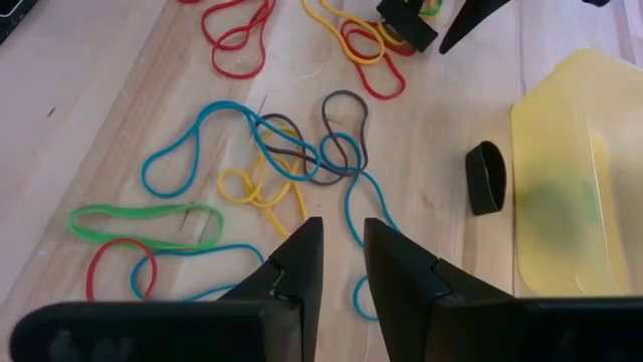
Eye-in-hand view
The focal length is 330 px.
The actual distance between pixel x=45, y=58 and pixel x=27, y=280 is close to 12.8 cm.
The depth of pixel x=607, y=259 is 18.1 cm.
A straight line from pixel x=468, y=67 to pixel x=500, y=182 would be 11.8 cm long.
The distance from the camera to pixel x=207, y=320 is 3.4 cm.
The range offset of pixel x=500, y=182 beyond pixel x=27, y=280 is 8.4 cm.
By my estimate, pixel x=468, y=67 is 29.8 cm from the camera.
The z-distance from the camera to pixel x=45, y=58 is 19.4 cm.
Measured point to point, pixel x=207, y=320 and pixel x=328, y=109 are 21.7 cm apart.
